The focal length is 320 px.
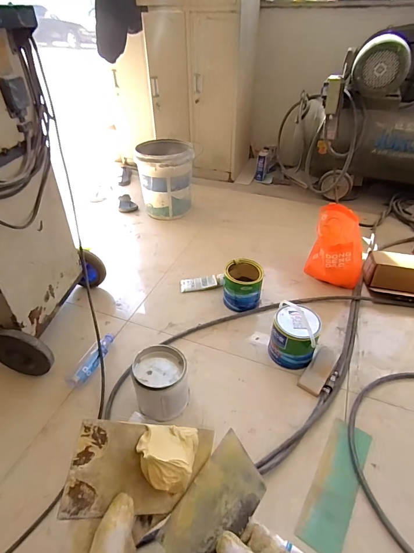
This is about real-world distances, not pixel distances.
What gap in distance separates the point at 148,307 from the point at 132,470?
0.996 meters

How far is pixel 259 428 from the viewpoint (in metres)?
0.937

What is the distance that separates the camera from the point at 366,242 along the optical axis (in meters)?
1.654

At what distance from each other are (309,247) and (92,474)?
1.488m

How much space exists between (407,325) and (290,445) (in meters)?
0.709

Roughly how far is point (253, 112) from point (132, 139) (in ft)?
3.019

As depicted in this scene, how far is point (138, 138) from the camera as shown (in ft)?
7.913

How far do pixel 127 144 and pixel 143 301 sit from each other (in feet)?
5.328

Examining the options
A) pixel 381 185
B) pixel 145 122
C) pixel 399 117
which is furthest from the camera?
pixel 145 122

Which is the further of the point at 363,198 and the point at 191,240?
the point at 363,198

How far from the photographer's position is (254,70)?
7.327ft

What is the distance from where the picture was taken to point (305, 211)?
1865 millimetres

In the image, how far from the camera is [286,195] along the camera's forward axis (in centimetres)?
201.4

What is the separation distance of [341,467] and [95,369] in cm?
76.1

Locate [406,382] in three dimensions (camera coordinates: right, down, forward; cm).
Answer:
(64.2, 34.1, 104.3)

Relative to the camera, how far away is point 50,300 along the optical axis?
3.646 ft

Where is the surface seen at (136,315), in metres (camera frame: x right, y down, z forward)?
(-0.279, 0.155, 1.284)

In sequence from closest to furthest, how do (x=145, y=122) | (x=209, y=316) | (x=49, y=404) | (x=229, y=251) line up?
(x=49, y=404) < (x=209, y=316) < (x=229, y=251) < (x=145, y=122)

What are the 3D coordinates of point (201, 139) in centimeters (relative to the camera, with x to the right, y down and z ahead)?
(-3.8, -93.3, 221.2)

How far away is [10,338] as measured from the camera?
97.3 cm

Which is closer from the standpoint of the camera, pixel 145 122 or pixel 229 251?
pixel 229 251

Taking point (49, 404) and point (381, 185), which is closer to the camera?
point (49, 404)

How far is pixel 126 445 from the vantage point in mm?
335
